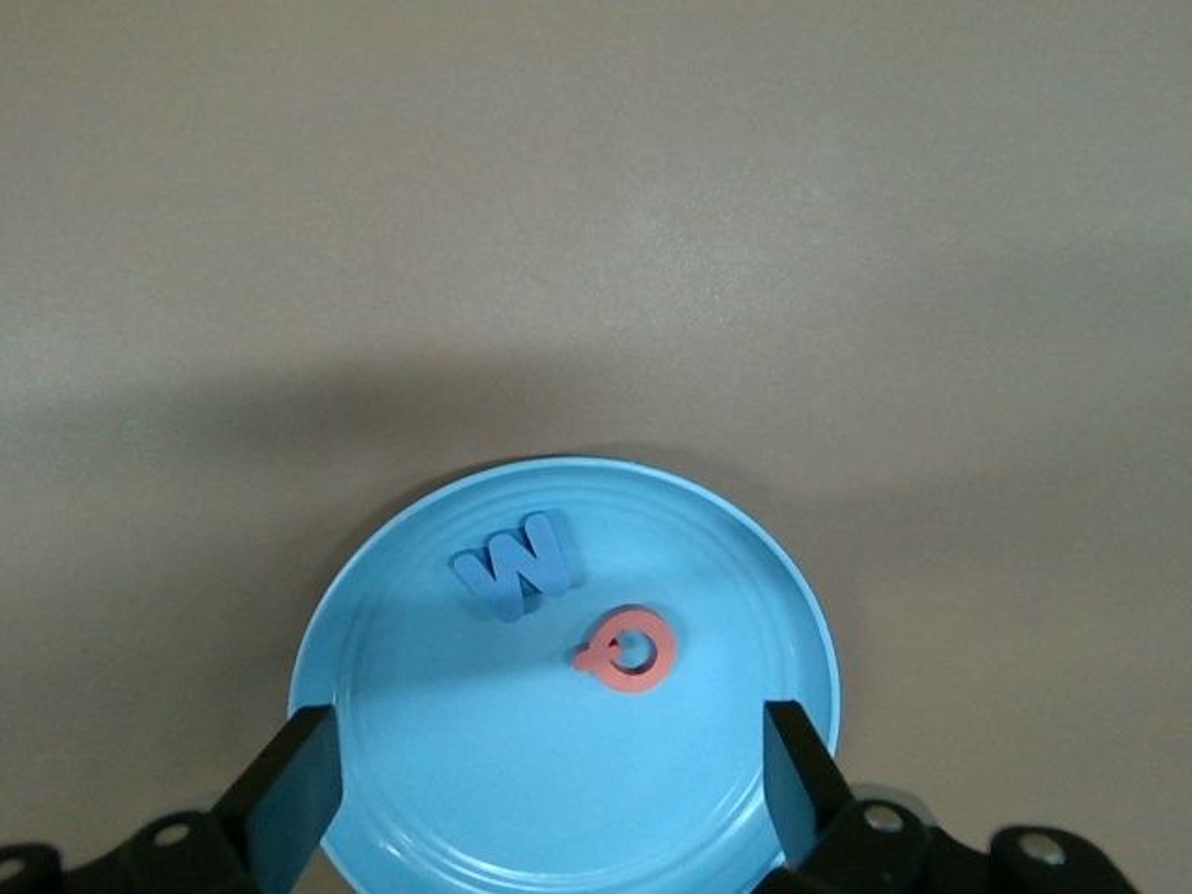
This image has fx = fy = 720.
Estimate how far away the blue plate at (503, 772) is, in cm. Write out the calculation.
Physical size ≈ 19.1 cm
Edges: (295, 676), (837, 676)
Size in pixels = 837 - 295 = 542 px
Distance = focal length * physical size / size in pixels = 720 * 19.1 / 542 = 25.4 cm
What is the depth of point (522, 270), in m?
0.26
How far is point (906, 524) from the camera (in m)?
0.28
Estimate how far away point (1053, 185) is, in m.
0.27
